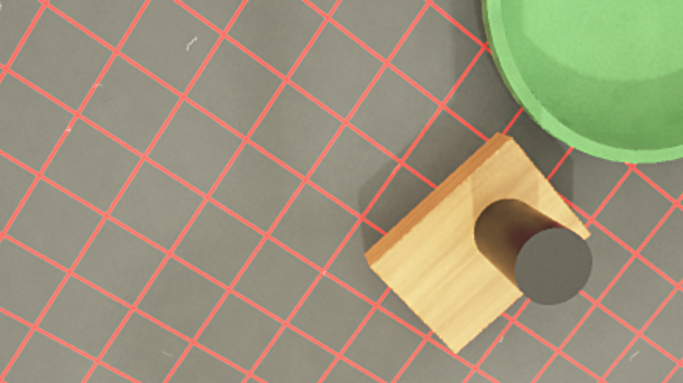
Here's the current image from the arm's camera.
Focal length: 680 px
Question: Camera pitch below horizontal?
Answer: 78 deg

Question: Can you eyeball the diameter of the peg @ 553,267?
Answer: 2.2 centimeters

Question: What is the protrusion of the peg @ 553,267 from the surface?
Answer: 4.0 centimeters

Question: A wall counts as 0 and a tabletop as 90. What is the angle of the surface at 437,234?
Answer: 90 deg

